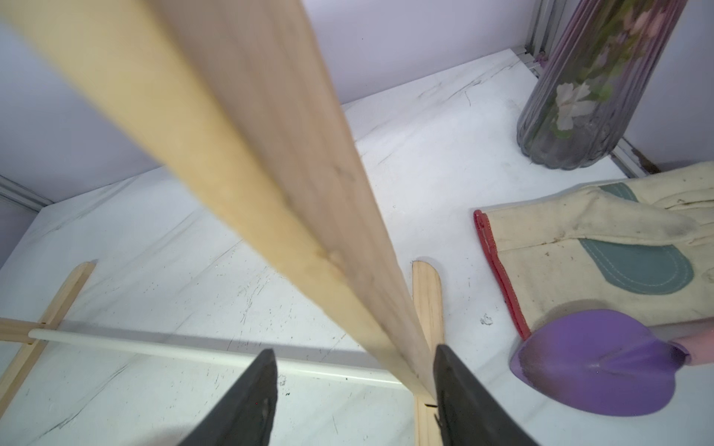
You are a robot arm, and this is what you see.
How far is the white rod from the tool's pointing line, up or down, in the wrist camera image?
15.6 cm down
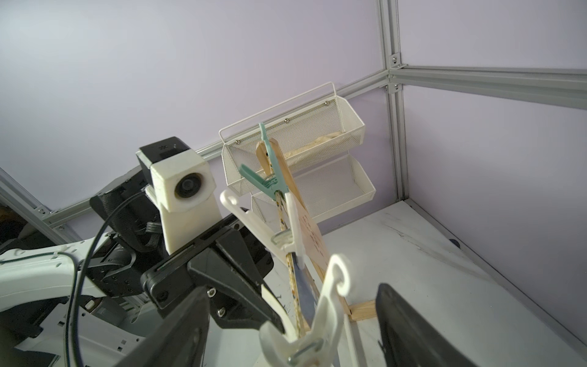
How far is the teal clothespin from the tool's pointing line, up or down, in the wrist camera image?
0.5 cm up
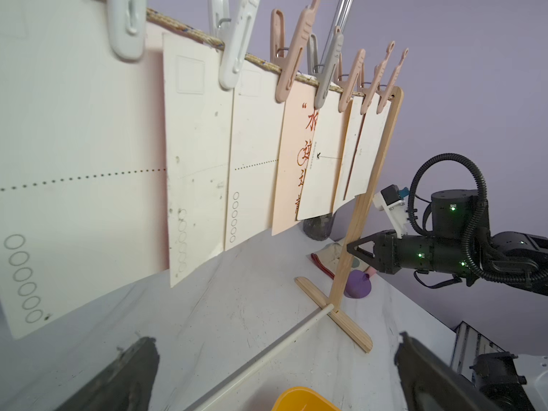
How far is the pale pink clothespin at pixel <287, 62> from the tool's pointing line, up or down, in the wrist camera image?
10.1 cm up
